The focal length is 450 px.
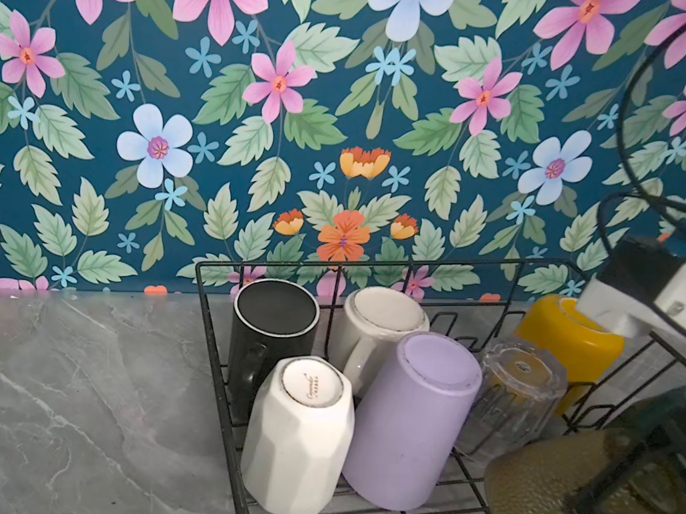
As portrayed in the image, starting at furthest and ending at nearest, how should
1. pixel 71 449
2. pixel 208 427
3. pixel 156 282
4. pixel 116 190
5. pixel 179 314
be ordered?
pixel 156 282
pixel 179 314
pixel 116 190
pixel 208 427
pixel 71 449

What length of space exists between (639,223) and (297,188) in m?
0.49

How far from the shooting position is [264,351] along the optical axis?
0.38 metres

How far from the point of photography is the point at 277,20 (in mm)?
480

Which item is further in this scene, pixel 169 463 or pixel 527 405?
pixel 527 405

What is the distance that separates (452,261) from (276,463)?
0.41 m

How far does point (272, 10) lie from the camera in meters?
0.47

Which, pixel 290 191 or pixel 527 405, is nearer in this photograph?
pixel 527 405

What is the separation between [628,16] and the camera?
0.60 m

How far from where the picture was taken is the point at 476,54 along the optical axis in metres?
0.57

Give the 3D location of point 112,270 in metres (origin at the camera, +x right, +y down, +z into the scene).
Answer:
(-0.308, 0.014, 0.550)

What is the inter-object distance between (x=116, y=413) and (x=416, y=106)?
0.46 m

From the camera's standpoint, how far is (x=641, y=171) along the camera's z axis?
2.365 ft

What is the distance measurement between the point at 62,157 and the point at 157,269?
0.18 meters

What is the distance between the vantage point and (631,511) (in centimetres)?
27.4

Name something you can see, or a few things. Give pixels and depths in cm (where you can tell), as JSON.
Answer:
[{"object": "olive-amber glass", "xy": [549, 509]}, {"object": "yellow mug", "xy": [568, 342], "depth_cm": 48.5}, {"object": "clear glass", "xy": [515, 397]}]

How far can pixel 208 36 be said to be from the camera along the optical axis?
0.46m

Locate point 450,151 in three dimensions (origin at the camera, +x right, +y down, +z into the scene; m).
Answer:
(0.119, -0.115, 0.623)
